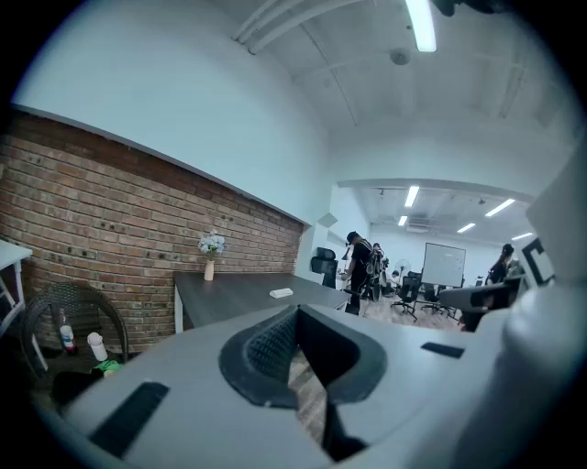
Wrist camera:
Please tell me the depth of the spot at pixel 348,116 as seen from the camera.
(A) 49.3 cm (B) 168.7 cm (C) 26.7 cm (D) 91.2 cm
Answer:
B
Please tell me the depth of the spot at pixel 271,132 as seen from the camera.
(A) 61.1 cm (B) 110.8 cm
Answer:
B
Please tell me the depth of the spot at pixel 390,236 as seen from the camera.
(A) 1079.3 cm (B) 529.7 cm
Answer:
B
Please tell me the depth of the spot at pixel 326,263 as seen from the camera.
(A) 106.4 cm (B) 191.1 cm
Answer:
B
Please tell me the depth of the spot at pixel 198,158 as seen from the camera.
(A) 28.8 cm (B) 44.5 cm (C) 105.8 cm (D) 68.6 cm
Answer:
D
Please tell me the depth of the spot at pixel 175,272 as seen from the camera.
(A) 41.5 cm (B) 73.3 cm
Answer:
B
